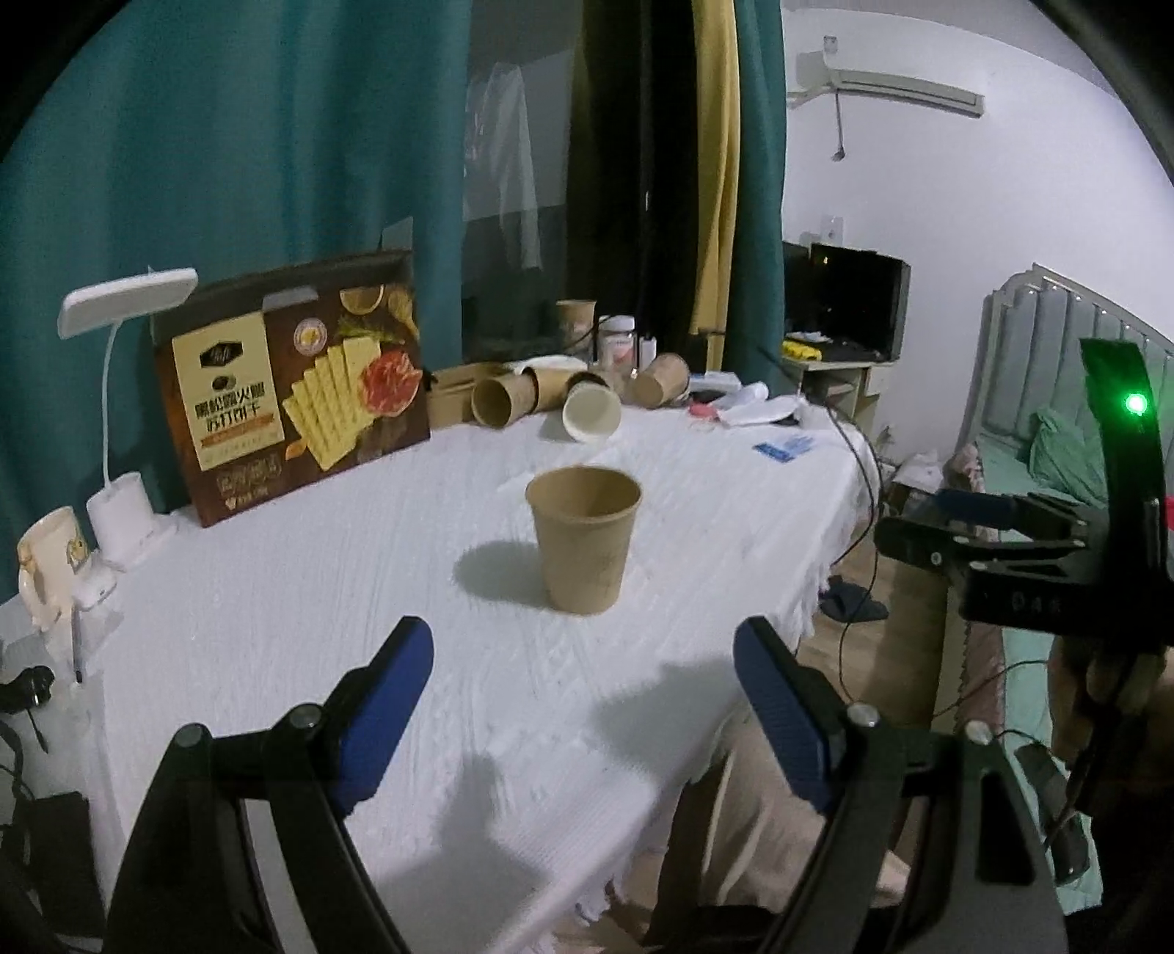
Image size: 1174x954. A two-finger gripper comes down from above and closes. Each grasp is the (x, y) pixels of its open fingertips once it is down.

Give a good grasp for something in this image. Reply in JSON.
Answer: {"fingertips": [[517, 528], [651, 531]]}

